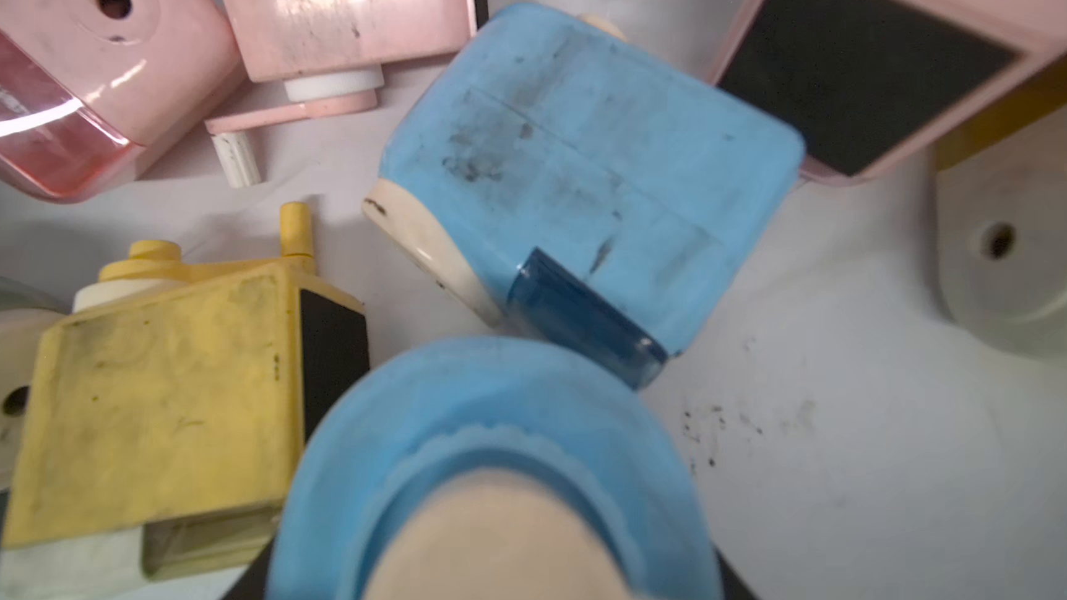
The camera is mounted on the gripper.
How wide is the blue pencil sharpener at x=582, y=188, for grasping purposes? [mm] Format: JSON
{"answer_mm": 73}
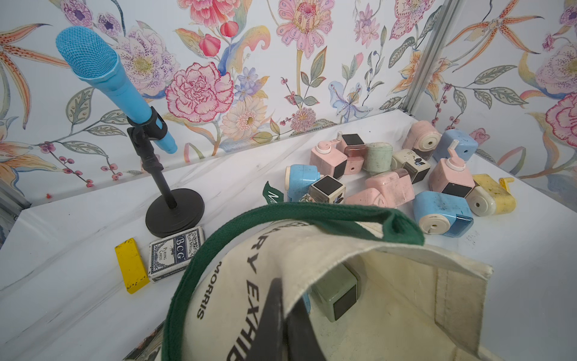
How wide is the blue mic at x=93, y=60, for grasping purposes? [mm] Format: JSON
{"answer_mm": 40}
